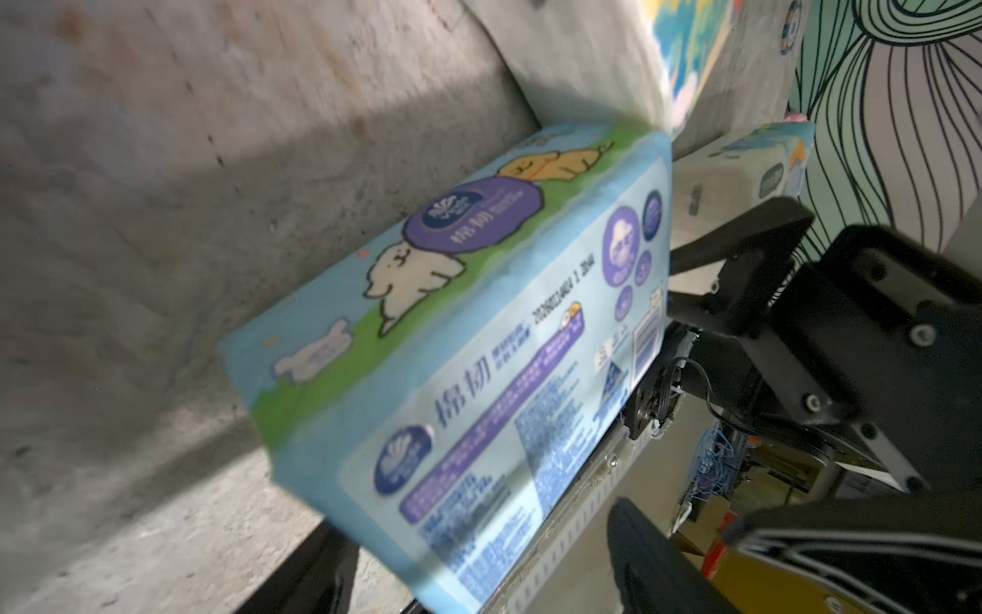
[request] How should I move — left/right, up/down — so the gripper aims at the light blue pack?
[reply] Left by 1.1 centimeters / up by 4.3 centimeters.
